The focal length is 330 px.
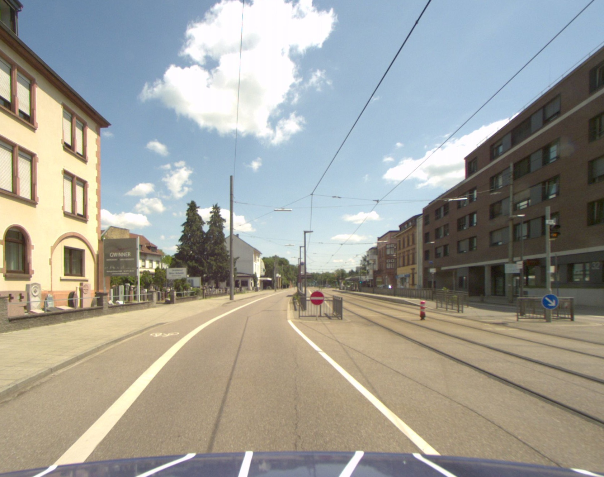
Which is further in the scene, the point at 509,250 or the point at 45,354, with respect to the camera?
the point at 509,250

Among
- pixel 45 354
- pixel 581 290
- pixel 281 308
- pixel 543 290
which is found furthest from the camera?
pixel 543 290

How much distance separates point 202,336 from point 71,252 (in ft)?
35.6

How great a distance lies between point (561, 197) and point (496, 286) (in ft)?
48.9

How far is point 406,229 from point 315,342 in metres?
62.2

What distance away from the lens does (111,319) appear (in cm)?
1287

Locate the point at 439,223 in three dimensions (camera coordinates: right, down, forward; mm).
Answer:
(19782, -1756, 53767)

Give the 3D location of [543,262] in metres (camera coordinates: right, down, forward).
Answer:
(19.79, 2.40, 31.23)

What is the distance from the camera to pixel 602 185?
26.2 meters

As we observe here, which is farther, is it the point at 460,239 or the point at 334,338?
the point at 460,239

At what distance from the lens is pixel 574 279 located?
28.4 meters

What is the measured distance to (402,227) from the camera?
75842 millimetres

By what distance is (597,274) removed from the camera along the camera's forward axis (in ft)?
85.0

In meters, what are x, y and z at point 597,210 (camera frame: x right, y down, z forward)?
(20.13, -1.53, 27.14)

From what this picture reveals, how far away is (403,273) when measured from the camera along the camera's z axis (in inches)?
2823

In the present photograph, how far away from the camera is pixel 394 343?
30.6ft

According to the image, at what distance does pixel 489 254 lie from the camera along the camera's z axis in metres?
39.4

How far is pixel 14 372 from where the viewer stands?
5019 mm

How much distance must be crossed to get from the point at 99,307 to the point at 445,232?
4874 centimetres

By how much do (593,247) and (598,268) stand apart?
1.49 metres

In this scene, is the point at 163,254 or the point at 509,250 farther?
the point at 163,254

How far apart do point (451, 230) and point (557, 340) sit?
135 feet

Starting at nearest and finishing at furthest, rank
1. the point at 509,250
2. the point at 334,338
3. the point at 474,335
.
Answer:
the point at 334,338 → the point at 474,335 → the point at 509,250
